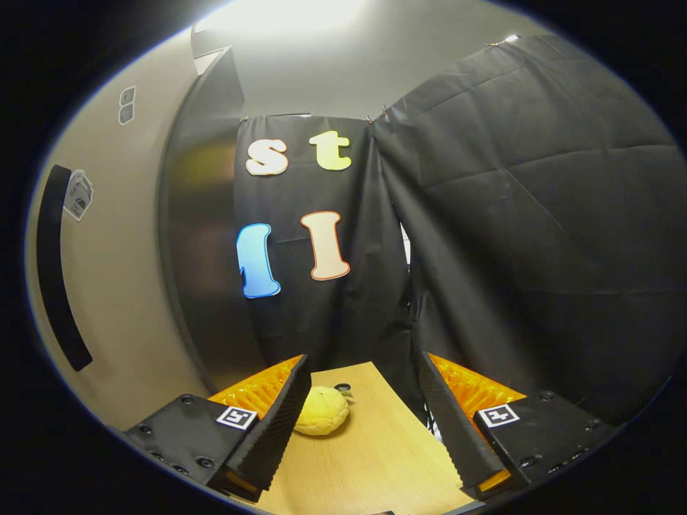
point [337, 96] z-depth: 103.9 centimetres.
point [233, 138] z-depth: 47.9 centimetres.
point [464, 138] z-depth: 54.1 centimetres.
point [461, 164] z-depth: 57.3 centimetres.
